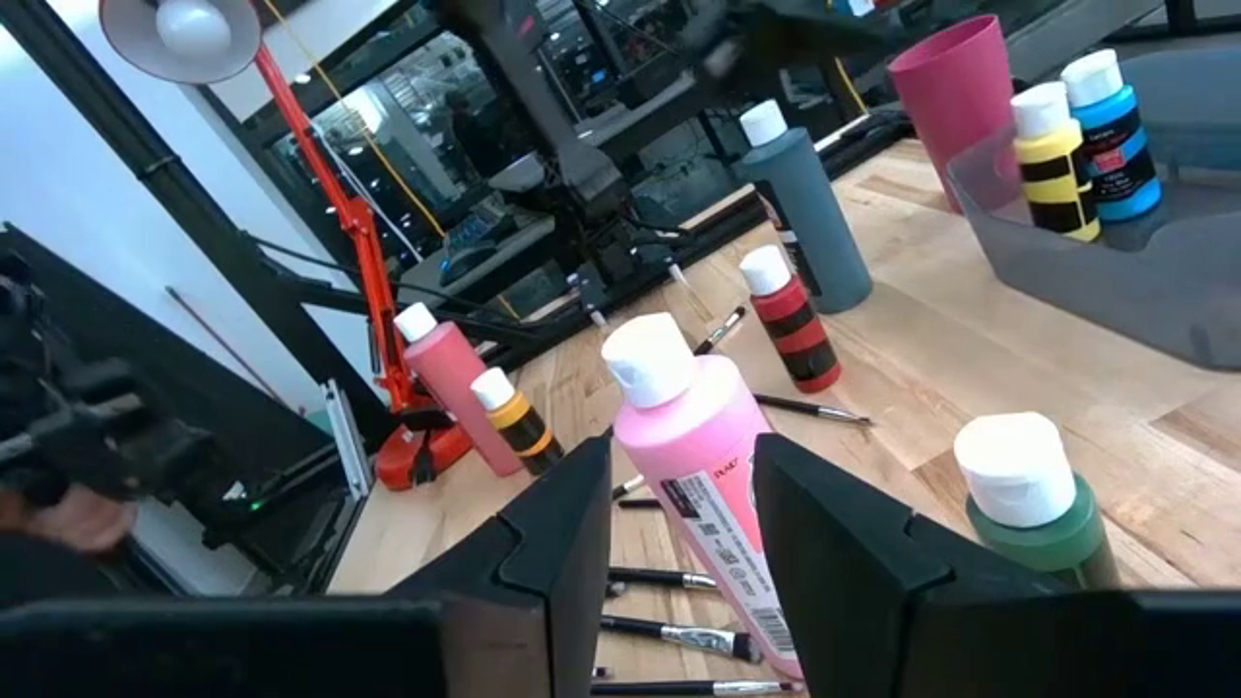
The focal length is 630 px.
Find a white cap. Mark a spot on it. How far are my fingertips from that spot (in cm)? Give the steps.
Where the fingertips would meet: at (692, 457), depth ≈ 10.9 cm
White cap: at (1005, 446), depth ≈ 17.4 cm
Ahead = object depth - fingertip depth = 17.4 - 10.9 = 6.5 cm
Right of the fingertips ≈ 9.4 cm
Down from the fingertips ≈ 0.9 cm
Total distance = sqrt(ahead^2 + right^2 + down^2) = sqrt(6.5^2 + 9.4^2 + 0.9^2) = 11.5 cm
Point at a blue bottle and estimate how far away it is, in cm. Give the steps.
Position in the image: (1127, 187)
Edges: (1090, 55), (1134, 216)
Apparent size = sqrt((1134 - 1090)^2 + (216 - 55)^2) = 167 px
Actual size ≈ 10.3 cm
Distance from the camera = focal length * actual size / apparent size = 630 * 10.3 / 167 = 38.9 cm
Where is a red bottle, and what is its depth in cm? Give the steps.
Position in the image: (778, 291)
Edges: (766, 331), (811, 308)
Apparent size = sqrt((811 - 766)^2 + (331 - 308)^2) = 51 px
Actual size ≈ 3.2 cm
Distance from the camera = focal length * actual size / apparent size = 630 * 3.2 / 51 = 39.5 cm
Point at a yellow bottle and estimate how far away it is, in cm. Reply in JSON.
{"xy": [1057, 187], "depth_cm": 38.9}
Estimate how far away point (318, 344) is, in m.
0.729
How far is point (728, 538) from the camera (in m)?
0.217
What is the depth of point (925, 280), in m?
0.462
